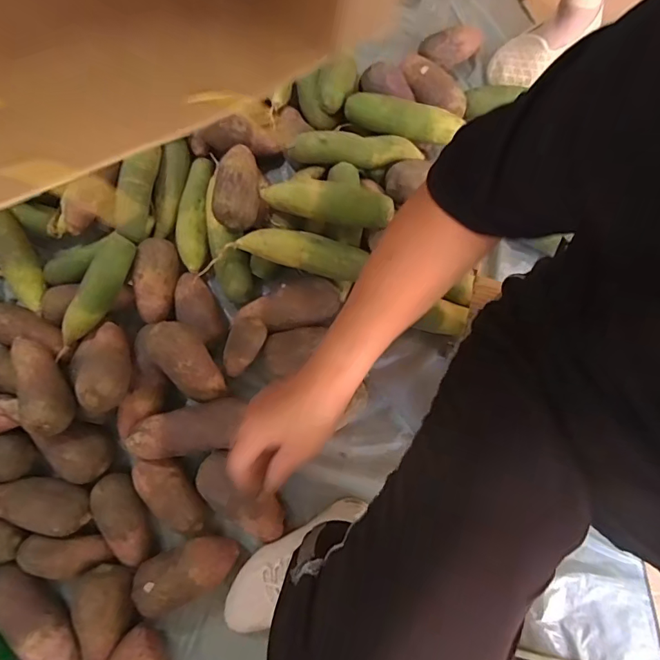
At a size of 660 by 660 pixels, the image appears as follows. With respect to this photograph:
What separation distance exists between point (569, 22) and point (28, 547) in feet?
4.034

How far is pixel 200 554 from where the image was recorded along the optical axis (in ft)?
2.068

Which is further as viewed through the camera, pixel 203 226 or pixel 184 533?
pixel 203 226

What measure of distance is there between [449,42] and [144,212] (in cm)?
64.7

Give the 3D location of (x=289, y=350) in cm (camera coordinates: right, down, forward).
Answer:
(-6.1, 3.0, 67.4)

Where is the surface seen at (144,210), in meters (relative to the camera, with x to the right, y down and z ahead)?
(-0.320, -0.207, 0.784)

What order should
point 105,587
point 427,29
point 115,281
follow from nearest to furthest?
point 105,587 → point 115,281 → point 427,29

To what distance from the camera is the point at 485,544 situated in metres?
0.316

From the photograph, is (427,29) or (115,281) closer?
(115,281)

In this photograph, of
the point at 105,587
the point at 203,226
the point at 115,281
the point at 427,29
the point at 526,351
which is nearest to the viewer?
the point at 526,351

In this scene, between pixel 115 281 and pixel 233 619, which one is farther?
pixel 115 281

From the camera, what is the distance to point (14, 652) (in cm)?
60.3

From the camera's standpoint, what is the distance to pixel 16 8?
16.96 inches

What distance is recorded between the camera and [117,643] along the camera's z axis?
1.971ft

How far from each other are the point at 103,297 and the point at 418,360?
504 mm

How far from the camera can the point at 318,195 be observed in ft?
2.167

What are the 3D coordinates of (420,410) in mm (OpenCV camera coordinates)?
(143, 126, 714)

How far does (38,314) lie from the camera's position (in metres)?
0.739

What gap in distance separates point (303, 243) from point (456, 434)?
1.340 ft

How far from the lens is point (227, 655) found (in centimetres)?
63.7

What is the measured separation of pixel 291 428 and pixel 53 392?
1.574 ft

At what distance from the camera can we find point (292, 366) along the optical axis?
672 millimetres

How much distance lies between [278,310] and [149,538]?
37.8cm
